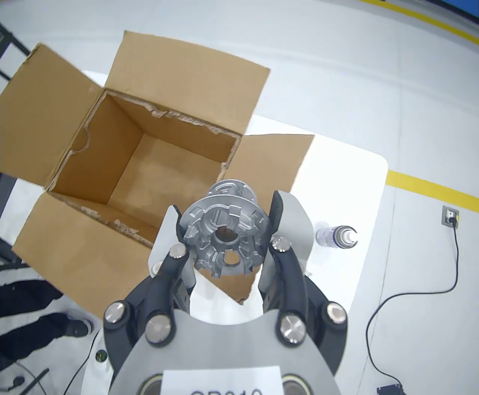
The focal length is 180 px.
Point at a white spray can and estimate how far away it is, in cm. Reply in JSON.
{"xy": [335, 236], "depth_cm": 33.9}
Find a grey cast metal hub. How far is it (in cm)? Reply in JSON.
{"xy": [223, 233], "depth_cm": 11.3}
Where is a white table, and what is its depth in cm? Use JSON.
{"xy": [359, 180], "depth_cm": 44.1}
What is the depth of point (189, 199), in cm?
44.5
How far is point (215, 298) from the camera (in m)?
0.409
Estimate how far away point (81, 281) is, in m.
0.264
